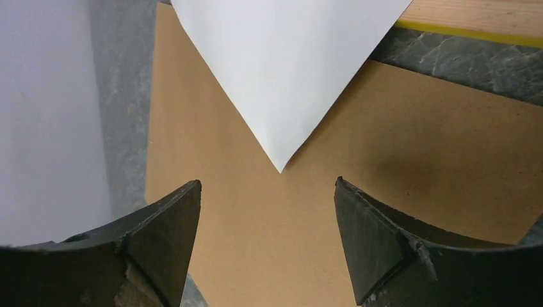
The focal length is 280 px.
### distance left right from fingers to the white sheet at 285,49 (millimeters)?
right 12

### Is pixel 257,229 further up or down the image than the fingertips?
down

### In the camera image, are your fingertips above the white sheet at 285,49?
no

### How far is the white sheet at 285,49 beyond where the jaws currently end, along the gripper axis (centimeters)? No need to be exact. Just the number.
8

